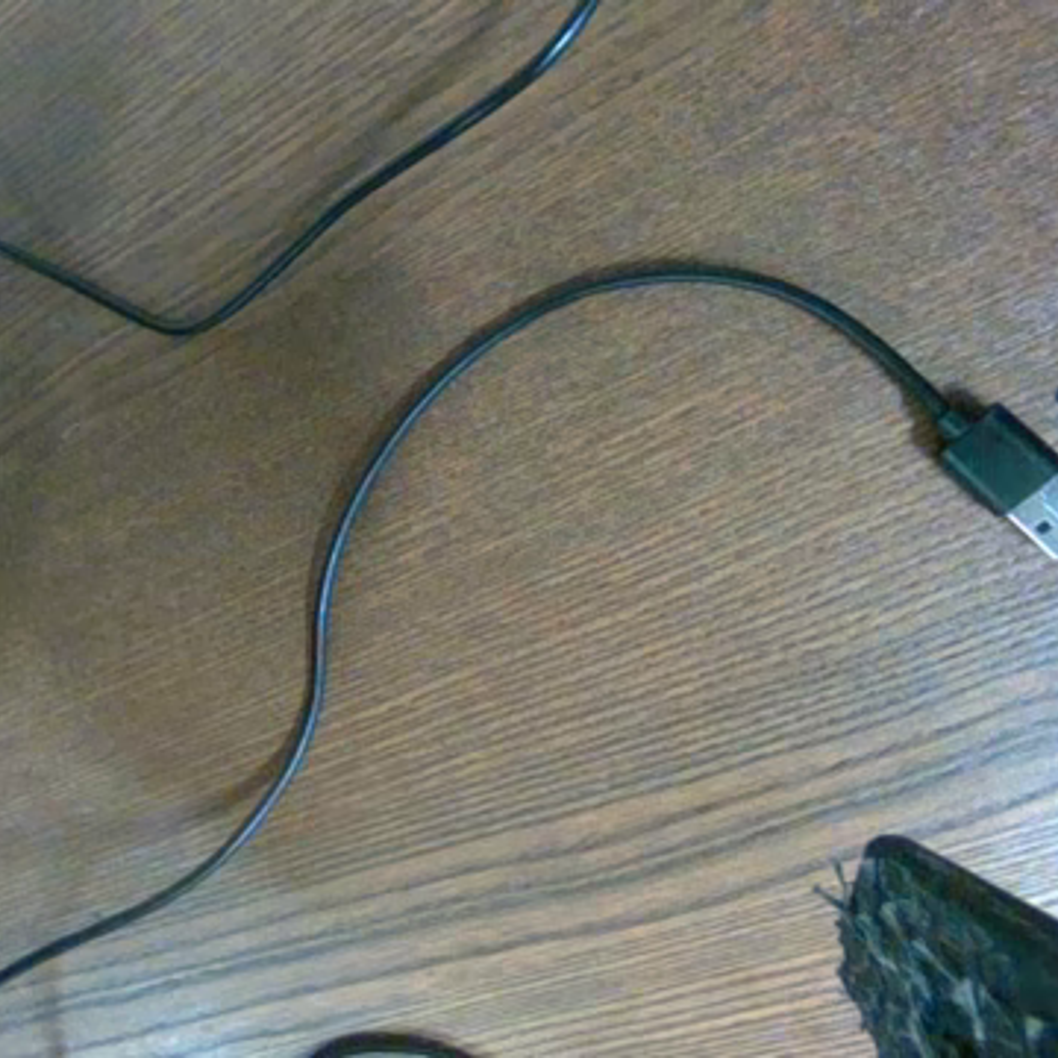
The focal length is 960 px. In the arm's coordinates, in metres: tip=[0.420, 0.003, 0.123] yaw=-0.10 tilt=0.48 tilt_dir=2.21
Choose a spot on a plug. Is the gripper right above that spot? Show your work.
Plug: at (1006, 465)
Going straight down, the gripper lands at: (591, 639)
Error right in the image ≈ 0.078 m
Error up in the image ≈ 0.040 m
Image right, in the arm's axes = (cos(yaw), sin(yaw)) = (cos(-0.10), sin(-0.10)) = (0.995, -0.100)
Image up, in the arm's axes = (-sin(yaw), cos(yaw)) = (0.100, 0.995)
Move = error right * image right + error up * image up = 0.078 * (0.995, -0.100) + 0.040 * (0.100, 0.995) = (0.082, 0.032) m
Goal = tip + move = (0.420, 0.003) + (0.082, 0.032) = (0.502, 0.035) m
Distance to move = sqrt(0.082^2 + 0.032^2) = 0.088 m
Lined up (within 0.02 m)? 0.088 >= 0.02, so no
